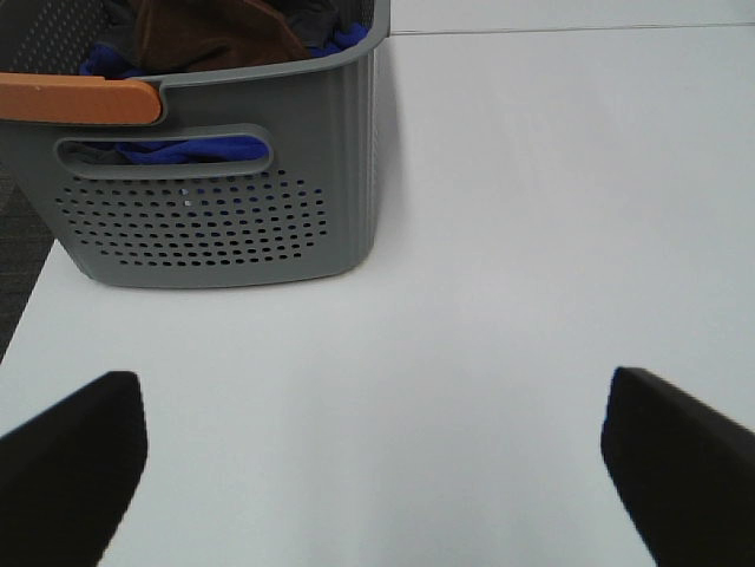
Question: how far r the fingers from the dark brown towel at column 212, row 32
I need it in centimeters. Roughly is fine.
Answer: 44 cm.

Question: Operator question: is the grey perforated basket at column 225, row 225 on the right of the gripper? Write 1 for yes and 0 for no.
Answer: 0

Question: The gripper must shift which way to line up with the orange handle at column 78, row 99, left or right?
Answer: Left.

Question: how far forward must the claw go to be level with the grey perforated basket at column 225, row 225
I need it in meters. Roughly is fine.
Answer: 0.27 m.

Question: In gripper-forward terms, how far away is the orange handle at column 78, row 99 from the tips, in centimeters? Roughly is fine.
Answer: 20 cm.

